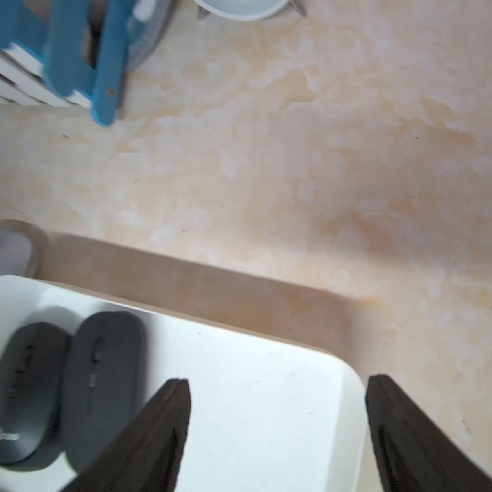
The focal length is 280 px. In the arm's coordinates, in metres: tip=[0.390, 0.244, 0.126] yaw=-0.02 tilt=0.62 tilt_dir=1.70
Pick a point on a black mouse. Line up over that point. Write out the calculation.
Black mouse: pixel (21, 443)
Spot straight below the gripper: (290, 340)
Error right in the image ~ -0.177 m
Error up in the image ~ -0.062 m
Image right, in the arm's axes = (cos(yaw), sin(yaw)) = (cos(-0.02), sin(-0.02)) = (1.000, -0.020)
Image up, in the arm's axes = (-sin(yaw), cos(yaw)) = (0.020, 1.000)
Move = error right * image right + error up * image up = -0.177 * (1.000, -0.020) + (-0.062) * (0.020, 1.000) = (-0.178, -0.058) m
Goal = tip + move = (0.390, 0.244) + (-0.178, -0.058) = (0.212, 0.186) m
Distance to move = sqrt((-0.178)**2 + (-0.058)**2) = 0.187 m
Lined up before moving (within 0.02 m)? 0.187 >= 0.02, so no
